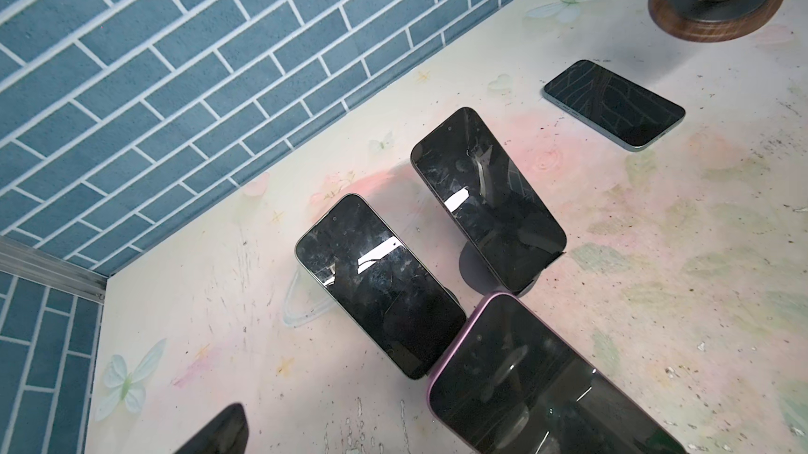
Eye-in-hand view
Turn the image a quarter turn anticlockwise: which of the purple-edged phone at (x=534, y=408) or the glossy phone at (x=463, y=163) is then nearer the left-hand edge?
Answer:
the glossy phone
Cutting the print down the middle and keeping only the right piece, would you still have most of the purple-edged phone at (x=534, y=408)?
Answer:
yes
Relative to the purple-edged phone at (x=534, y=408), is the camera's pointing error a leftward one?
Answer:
yes
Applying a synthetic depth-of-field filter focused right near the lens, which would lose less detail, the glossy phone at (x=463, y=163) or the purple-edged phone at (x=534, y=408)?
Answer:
the purple-edged phone
